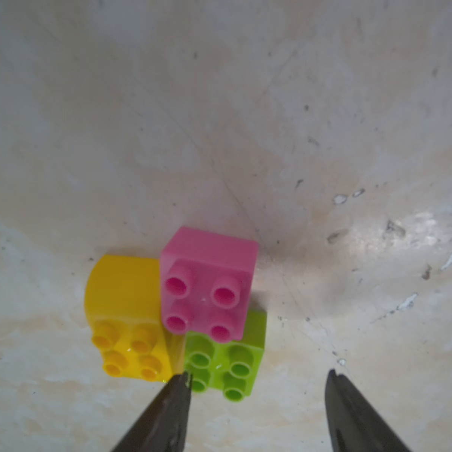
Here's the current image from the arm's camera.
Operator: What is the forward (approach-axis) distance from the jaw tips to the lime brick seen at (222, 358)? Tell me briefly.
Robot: Roughly 0.008 meters.
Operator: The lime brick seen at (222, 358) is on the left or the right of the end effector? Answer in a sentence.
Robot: Pretty sure it's left.
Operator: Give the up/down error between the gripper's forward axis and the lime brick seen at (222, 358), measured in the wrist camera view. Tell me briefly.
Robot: Roughly 0.002 meters up.
